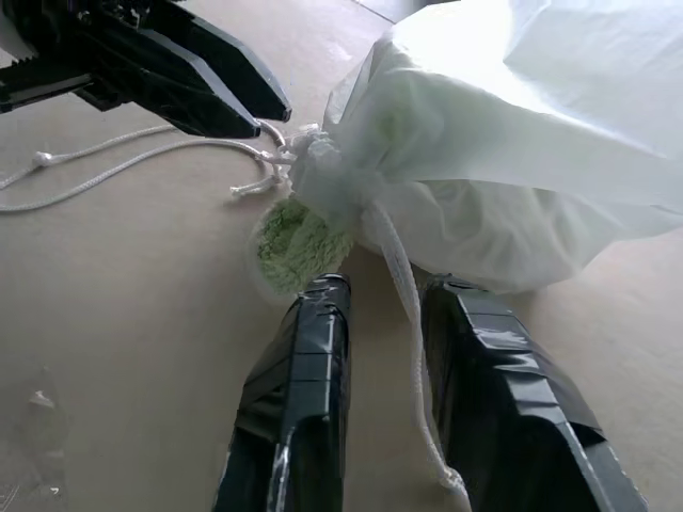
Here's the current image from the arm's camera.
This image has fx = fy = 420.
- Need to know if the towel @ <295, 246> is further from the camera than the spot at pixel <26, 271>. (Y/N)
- N.
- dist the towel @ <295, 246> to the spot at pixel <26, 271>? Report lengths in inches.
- It comes to 4.9 in.
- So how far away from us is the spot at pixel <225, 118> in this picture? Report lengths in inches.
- The spot at pixel <225, 118> sits about 5.6 in away.
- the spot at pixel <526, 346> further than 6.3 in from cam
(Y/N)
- N.
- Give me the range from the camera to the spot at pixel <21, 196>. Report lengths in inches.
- That's 8.0 in.
